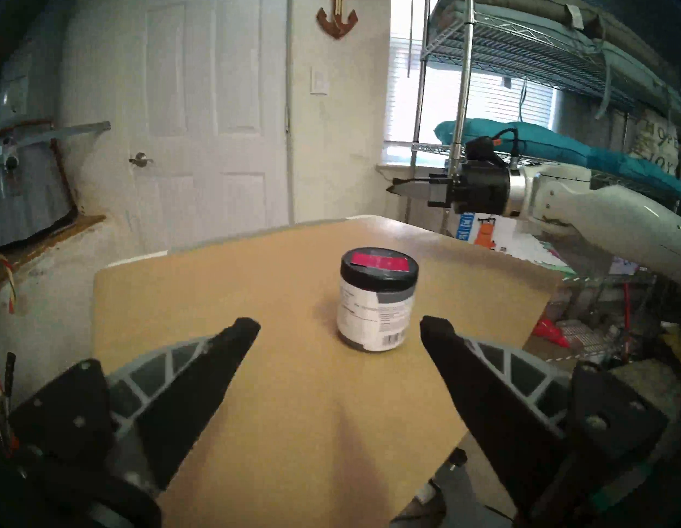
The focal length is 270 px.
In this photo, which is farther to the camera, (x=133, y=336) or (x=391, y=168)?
(x=391, y=168)

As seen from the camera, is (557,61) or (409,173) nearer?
(557,61)

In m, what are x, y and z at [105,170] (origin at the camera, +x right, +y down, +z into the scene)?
(-1.207, -0.480, 1.148)

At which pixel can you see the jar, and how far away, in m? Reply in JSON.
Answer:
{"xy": [376, 304], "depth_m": 0.223}

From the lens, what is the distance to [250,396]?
7.67 inches

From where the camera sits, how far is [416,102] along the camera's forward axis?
43.09 inches

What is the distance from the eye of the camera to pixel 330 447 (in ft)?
0.54

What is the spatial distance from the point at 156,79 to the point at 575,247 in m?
2.10

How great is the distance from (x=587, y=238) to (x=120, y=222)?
70.82 inches

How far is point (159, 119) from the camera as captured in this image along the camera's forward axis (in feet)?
3.58

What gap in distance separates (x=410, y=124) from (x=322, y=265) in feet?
3.33

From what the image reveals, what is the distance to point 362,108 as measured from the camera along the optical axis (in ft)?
3.53

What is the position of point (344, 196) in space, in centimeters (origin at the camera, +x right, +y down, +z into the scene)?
(1.9, -31.7, 123.6)

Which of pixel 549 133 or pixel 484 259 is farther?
pixel 549 133

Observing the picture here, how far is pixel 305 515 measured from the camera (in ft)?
0.40

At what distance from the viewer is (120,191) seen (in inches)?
47.40

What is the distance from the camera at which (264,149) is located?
1.17 metres

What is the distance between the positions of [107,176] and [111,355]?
1478 millimetres
